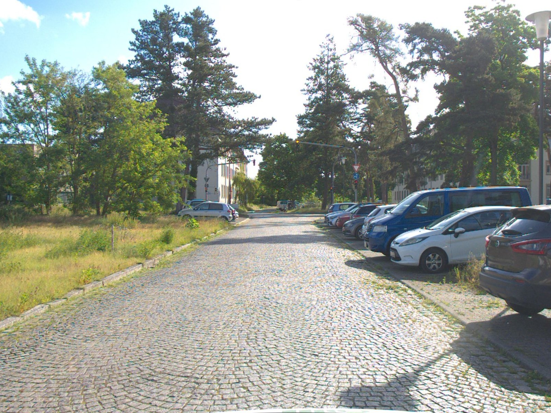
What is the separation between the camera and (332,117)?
3048 inches

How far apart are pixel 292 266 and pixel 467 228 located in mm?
4247

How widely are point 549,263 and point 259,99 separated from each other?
5544 centimetres

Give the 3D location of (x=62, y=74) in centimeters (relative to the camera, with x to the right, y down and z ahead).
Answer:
(-1344, -795, 3566)

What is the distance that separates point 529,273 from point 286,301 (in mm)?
3558

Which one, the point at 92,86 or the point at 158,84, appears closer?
the point at 92,86

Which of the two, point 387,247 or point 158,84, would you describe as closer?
point 387,247

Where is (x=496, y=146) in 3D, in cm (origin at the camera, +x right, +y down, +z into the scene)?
(2029, -521, 5027)

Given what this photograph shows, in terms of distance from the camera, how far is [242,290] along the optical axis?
9.86 m

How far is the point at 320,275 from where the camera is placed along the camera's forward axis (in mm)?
12213

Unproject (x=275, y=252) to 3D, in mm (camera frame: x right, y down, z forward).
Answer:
(-3, 1354, 17192)

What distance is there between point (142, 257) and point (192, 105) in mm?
43393

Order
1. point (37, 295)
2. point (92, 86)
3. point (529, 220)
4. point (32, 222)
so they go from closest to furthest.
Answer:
1. point (529, 220)
2. point (37, 295)
3. point (32, 222)
4. point (92, 86)

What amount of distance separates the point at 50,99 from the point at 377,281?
30.8 metres

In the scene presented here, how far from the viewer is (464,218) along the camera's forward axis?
13071mm

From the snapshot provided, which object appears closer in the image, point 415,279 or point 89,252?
point 415,279

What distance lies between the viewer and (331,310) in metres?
7.94

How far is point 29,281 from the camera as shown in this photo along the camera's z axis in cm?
1073

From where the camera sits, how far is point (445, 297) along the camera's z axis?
31.5 ft

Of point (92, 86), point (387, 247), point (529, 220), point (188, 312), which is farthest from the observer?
point (92, 86)

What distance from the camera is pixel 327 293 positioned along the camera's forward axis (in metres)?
9.72

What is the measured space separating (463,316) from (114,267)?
8045mm

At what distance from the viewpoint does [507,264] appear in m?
7.19
